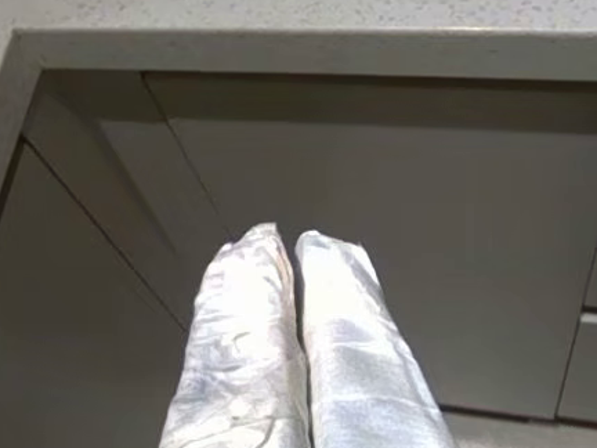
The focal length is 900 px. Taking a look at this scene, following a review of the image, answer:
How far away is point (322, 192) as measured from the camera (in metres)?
0.68

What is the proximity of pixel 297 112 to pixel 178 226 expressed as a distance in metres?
0.23

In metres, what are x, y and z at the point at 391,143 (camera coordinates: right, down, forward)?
(0.058, -0.051, 0.602)

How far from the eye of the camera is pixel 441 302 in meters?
0.84

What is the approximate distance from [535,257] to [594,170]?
0.475 ft

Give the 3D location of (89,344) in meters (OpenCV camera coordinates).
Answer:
(-0.165, 0.095, 0.691)

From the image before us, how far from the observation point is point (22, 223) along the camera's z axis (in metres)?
0.60

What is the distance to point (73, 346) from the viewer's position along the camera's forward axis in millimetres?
666

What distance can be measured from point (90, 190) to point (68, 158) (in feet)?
0.14

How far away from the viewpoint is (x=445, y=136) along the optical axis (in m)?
0.58

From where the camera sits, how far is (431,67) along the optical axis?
1.657 feet

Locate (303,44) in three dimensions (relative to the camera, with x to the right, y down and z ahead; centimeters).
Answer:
(0.1, -9.7, 51.0)

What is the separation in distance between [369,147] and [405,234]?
0.13m

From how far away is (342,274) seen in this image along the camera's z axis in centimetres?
12.2

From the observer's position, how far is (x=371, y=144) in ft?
2.00

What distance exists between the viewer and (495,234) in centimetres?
69.7
